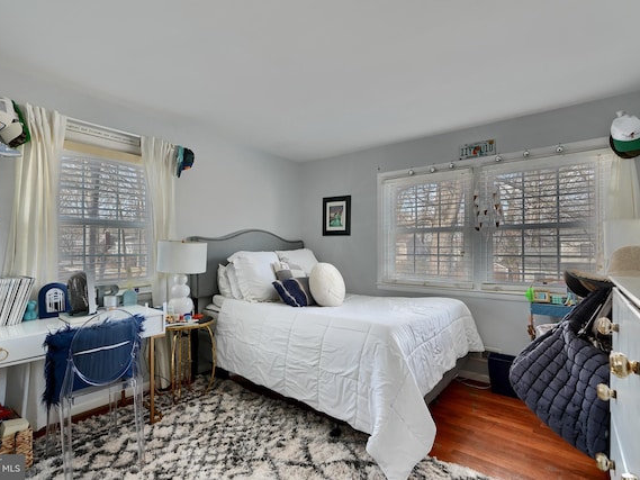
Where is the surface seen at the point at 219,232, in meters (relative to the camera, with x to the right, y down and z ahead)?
(-1.02, -0.08, 3.38)

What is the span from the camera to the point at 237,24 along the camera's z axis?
1710mm

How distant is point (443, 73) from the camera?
87.4 inches

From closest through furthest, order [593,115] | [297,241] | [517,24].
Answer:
[517,24] → [593,115] → [297,241]

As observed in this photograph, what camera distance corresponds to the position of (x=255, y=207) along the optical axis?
379 cm

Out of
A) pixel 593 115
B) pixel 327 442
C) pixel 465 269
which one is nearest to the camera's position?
pixel 327 442

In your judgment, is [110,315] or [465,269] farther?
[465,269]

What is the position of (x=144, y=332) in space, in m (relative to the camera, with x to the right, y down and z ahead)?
(-1.14, 0.60, 2.15)

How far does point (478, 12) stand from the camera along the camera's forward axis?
166 centimetres

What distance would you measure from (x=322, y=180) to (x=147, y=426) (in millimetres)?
3099

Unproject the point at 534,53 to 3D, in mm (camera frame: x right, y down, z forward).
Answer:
(1239, -1080, 2001)

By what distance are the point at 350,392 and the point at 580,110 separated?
2778mm

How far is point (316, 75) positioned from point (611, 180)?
2.31m

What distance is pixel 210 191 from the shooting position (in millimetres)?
3296

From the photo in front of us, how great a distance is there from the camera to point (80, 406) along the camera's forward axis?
7.76 ft

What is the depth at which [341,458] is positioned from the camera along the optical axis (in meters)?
1.91

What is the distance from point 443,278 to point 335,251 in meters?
1.28

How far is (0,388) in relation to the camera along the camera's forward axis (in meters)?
2.01

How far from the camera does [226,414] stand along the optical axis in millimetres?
2370

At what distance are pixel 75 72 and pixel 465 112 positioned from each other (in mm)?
2892

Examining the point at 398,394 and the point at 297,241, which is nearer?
the point at 398,394

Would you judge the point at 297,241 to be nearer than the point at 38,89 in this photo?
No

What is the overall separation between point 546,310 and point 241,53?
9.40 ft
